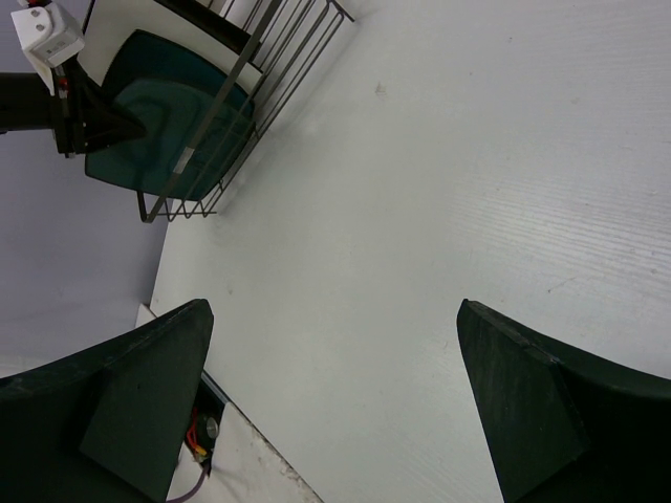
What distance separates the dish rack seen at (228, 88) from the camera?
A: 0.974 m B: 0.462 m
Answer: B
What distance separates pixel (288, 53) from the camera?
A: 1.462 m B: 0.355 m C: 0.569 m D: 0.912 m
Answer: C
What distance separates pixel (289, 309) from the camera?
A: 0.512 m B: 0.957 m C: 1.788 m
Answer: A
What distance separates pixel (416, 160) from the camera?
A: 0.398 m B: 0.240 m C: 0.660 m D: 1.095 m
Answer: A
